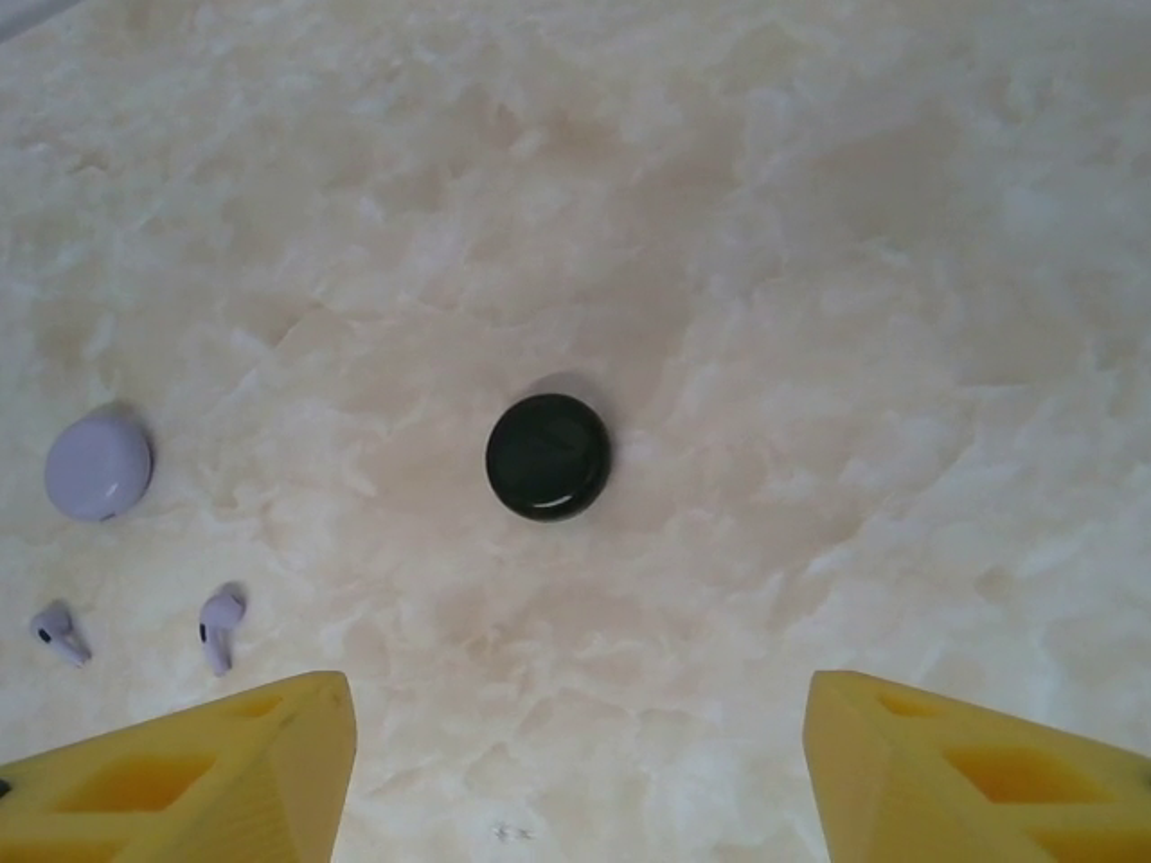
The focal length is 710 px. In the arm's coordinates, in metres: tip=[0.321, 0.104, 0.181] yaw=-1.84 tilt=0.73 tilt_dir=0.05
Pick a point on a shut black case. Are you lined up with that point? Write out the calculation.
Shut black case: pixel (547, 457)
Where the gripper would land if lowered vertically: (708, 641)
Error right in the picture ≈ -0.054 m
Error up in the picture ≈ 0.067 m
Picture right, in the arm's axes = (cos(yaw), sin(yaw)) = (cos(-1.84), sin(-1.84)) = (-0.266, -0.964)
Picture up, in the arm's axes = (-sin(yaw), cos(yaw)) = (0.964, -0.266)
Move = error right × picture right + error up × picture up = -0.054 × (-0.266, -0.964) + 0.067 × (0.964, -0.266) = (0.079, 0.034) m
Goal = tip + move = (0.321, 0.104) + (0.079, 0.034) = (0.400, 0.138) m
Distance to move = √(0.079² + 0.034²) = 0.086 m
Lined up (within 0.02 m)? 0.086 ≥ 0.02, so no
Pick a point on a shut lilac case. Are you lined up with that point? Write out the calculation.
Shut lilac case: pixel (98, 464)
Where the gripper would land if lowered vertically: (708, 641)
Error right in the picture ≈ -0.265 m
Error up in the picture ≈ 0.076 m
Picture right, in the arm's axes = (cos(yaw), sin(yaw)) = (cos(-1.84), sin(-1.84)) = (-0.266, -0.964)
Picture up, in the arm's axes = (-sin(yaw), cos(yaw)) = (0.964, -0.266)
Move = error right × picture right + error up × picture up = -0.265 × (-0.266, -0.964) + 0.076 × (0.964, -0.266) = (0.144, 0.235) m
Goal = tip + move = (0.321, 0.104) + (0.144, 0.235) = (0.465, 0.339) m
Distance to move = √(0.144² + 0.235²) = 0.276 m
Lined up (within 0.02 m)? 0.276 ≥ 0.02, so no
